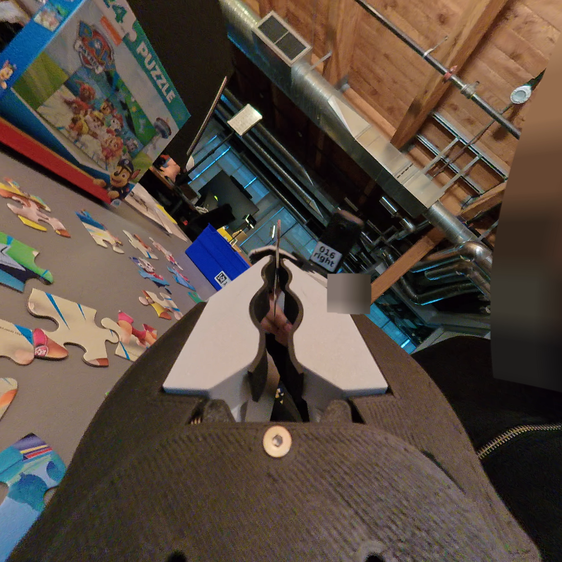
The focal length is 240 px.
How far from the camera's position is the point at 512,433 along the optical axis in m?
0.205

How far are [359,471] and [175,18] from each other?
24.47 inches

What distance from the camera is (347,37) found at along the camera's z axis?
105.17 inches

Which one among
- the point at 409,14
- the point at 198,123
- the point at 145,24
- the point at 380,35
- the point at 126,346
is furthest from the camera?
the point at 380,35

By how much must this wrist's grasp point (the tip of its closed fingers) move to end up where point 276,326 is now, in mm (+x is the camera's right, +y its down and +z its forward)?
(-6, 71, 144)

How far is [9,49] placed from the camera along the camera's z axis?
0.242m

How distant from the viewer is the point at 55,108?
270mm

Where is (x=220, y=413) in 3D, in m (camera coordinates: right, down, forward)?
(-0.015, 0.033, 0.058)

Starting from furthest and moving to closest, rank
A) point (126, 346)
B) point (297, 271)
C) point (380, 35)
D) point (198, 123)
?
1. point (380, 35)
2. point (198, 123)
3. point (126, 346)
4. point (297, 271)

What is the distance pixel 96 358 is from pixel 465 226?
333.1 centimetres

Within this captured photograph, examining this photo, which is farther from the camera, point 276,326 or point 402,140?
point 402,140

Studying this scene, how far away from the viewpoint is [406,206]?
9.216ft

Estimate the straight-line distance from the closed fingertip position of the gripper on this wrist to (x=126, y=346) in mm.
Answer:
152

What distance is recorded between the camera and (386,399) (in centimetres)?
6.2

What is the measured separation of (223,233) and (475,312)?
418.2 centimetres

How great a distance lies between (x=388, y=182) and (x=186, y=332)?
3177 mm

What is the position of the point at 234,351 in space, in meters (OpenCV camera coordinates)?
(-0.015, 0.022, 0.075)

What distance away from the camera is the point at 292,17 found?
3260 millimetres

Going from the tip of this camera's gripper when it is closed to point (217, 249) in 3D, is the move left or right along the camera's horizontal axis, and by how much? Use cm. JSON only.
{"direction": "left", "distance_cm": 16.8}

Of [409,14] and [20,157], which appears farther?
[409,14]

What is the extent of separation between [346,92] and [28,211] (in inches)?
165.82

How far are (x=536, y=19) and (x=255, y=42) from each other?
261.9 cm

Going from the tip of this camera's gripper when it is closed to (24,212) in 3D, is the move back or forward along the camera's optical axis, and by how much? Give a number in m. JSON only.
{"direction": "forward", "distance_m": 0.062}

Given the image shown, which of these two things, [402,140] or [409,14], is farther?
[402,140]

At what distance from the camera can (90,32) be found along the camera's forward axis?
0.259 meters

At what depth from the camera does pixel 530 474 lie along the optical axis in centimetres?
17.7

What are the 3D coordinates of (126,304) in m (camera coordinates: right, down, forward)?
(-0.158, 0.024, 0.241)
